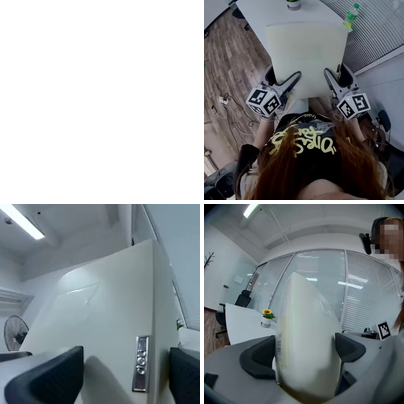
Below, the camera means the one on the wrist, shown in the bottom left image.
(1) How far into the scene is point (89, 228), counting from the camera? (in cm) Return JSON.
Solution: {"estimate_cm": 330.1}
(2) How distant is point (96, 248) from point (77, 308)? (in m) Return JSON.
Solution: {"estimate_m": 3.295}
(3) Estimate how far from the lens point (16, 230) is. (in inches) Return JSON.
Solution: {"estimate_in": 103.5}
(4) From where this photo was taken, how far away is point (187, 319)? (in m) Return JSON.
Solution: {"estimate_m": 0.911}
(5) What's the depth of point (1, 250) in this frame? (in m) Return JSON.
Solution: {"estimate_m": 2.951}
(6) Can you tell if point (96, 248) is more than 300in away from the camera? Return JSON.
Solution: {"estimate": false}
